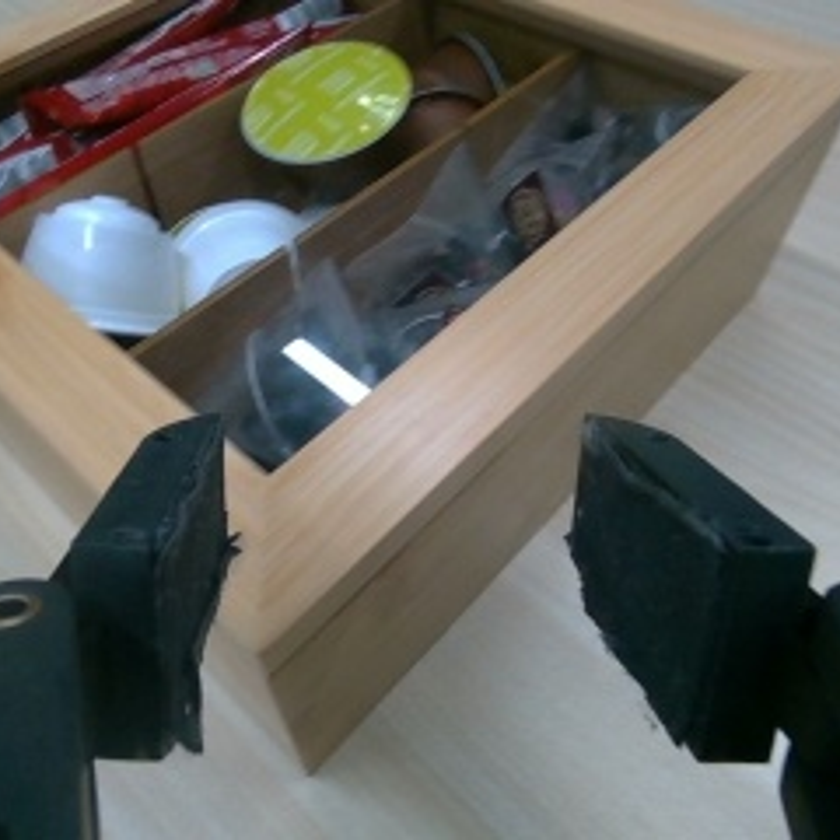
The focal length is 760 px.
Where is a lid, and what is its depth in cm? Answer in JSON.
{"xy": [327, 99], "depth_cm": 23.4}
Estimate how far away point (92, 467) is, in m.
0.139
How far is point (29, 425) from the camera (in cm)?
15.4
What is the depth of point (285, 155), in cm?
22.9
